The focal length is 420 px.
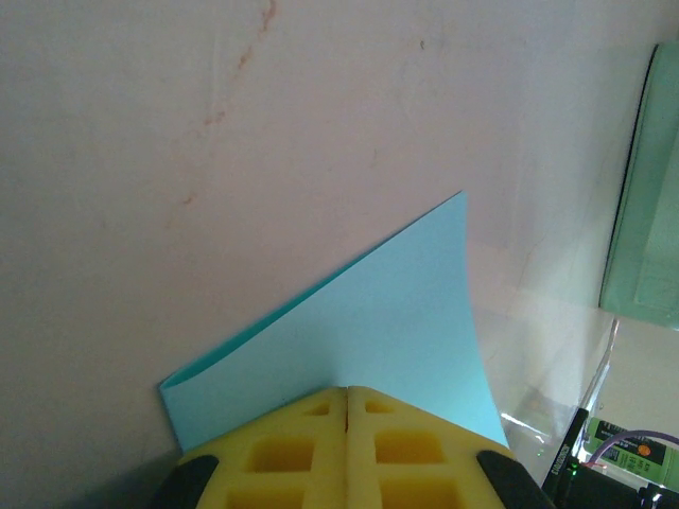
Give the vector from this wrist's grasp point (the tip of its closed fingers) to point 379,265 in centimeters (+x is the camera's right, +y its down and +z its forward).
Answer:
(0.8, -3.2, 0.4)

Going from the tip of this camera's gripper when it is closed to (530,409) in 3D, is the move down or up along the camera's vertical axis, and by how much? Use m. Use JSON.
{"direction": "down", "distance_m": 0.066}

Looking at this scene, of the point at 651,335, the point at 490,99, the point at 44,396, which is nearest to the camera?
the point at 44,396

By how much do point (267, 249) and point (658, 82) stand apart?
1.330 feet

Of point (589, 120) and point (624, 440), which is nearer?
point (589, 120)

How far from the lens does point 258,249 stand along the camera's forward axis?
7.0 centimetres

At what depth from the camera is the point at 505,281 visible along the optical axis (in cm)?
17.2

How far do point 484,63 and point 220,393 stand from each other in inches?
4.28

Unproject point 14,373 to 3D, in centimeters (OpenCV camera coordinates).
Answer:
(-3.7, 1.4, 4.7)

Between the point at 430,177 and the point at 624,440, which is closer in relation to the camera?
the point at 430,177

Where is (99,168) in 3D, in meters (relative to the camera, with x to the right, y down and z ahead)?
(-0.028, -0.010, 0.049)

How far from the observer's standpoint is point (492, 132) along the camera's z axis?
131 mm

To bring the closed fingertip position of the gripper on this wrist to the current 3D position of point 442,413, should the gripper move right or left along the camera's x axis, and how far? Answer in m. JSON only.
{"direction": "right", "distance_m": 0.035}

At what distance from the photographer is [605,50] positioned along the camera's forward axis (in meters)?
0.218

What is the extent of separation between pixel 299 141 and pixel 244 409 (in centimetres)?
4.9

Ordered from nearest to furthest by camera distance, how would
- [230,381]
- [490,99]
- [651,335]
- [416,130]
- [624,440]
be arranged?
[230,381], [416,130], [490,99], [624,440], [651,335]

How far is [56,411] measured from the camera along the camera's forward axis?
2.00 inches

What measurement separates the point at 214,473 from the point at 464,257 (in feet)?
0.326

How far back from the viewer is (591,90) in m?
0.214

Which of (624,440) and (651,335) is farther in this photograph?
(651,335)

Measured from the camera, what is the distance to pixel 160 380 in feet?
0.199

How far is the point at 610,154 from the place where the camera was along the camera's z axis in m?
0.291

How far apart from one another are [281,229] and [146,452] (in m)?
0.040

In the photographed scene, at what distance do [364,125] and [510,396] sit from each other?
19.1cm

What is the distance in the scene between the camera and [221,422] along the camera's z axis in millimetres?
71

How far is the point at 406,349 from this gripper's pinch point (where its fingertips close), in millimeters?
31

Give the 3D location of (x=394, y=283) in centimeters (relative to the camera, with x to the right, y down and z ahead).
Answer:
(1.3, 0.7, 10.4)
